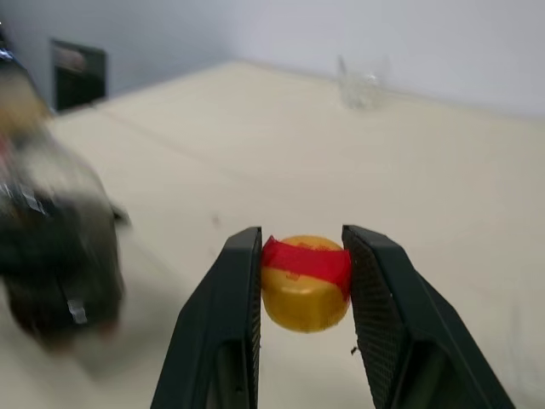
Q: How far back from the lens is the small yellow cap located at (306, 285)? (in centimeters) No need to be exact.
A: 8 centimeters.
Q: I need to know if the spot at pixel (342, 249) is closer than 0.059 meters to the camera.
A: Nope.
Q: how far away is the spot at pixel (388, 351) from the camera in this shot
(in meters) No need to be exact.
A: 0.07 meters.
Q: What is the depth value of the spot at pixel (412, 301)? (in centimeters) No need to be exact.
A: 6 centimeters.
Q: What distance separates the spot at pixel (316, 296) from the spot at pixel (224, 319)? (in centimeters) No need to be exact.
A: 3 centimeters.
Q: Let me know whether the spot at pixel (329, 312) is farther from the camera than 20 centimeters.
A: Nope.
